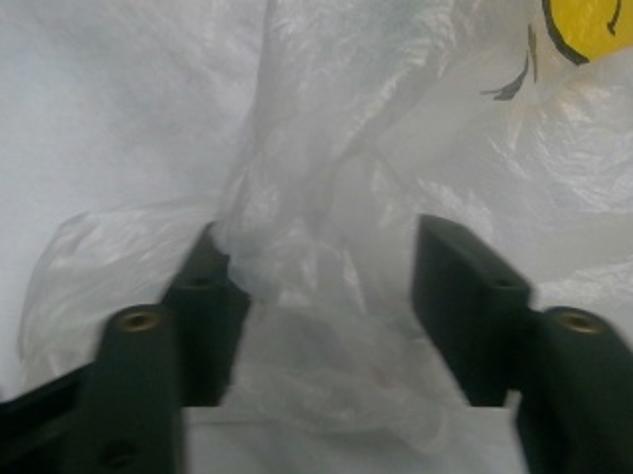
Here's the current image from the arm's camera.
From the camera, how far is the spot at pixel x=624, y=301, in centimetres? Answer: 16.0 centimetres
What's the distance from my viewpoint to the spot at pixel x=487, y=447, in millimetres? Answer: 118 millimetres
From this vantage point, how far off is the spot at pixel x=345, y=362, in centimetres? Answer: 11.4 centimetres
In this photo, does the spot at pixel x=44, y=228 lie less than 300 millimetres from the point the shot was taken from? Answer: yes
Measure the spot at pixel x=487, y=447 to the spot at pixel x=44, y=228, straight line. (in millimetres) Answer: 142 millimetres
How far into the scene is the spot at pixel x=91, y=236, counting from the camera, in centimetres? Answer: 11.7 centimetres
